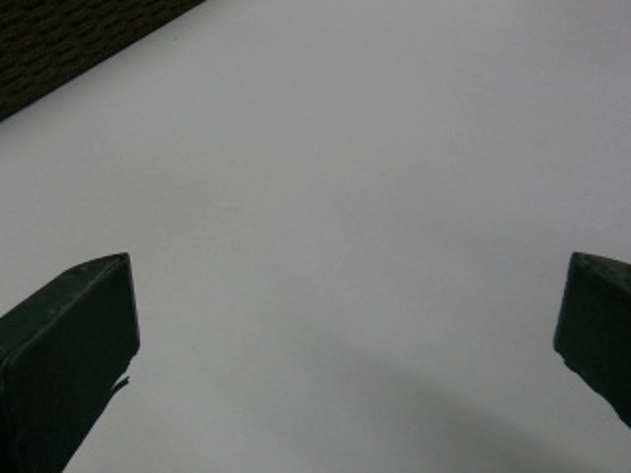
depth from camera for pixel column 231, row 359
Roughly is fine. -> 159 mm
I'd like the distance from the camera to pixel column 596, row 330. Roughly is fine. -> 78 mm
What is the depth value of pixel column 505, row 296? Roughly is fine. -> 154 mm
